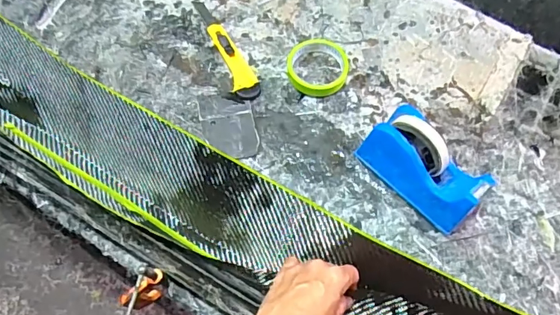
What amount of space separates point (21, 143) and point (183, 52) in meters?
0.271

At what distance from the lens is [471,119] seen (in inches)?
26.47

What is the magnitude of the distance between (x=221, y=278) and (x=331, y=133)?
264 mm

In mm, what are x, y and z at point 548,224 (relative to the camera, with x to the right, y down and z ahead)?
(354, 89, 608)

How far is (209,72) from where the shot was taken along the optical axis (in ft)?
2.303

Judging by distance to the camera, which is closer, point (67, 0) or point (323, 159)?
point (323, 159)

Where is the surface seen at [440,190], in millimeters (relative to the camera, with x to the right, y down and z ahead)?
(198, 41, 570)

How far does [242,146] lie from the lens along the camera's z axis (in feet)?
2.101

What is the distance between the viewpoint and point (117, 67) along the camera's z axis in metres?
0.691

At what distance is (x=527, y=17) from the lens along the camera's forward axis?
4.484 feet

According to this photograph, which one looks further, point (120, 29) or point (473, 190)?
point (120, 29)

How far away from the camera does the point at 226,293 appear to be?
1.670ft

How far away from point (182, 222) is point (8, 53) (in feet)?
0.992

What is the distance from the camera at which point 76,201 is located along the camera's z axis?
1.793ft

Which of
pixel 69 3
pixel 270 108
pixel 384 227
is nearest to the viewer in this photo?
pixel 384 227

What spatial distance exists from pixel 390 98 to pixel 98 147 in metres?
0.415

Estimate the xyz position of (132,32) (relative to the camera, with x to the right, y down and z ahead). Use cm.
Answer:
(-23.1, -19.6, 72.5)

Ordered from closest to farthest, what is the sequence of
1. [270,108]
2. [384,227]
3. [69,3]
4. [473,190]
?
[473,190] → [384,227] → [270,108] → [69,3]

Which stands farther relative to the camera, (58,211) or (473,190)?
(58,211)

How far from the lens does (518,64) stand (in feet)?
2.335

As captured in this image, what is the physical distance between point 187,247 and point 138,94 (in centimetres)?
26.5

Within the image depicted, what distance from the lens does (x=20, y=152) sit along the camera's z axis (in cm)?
54.6

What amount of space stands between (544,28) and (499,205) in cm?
99.0
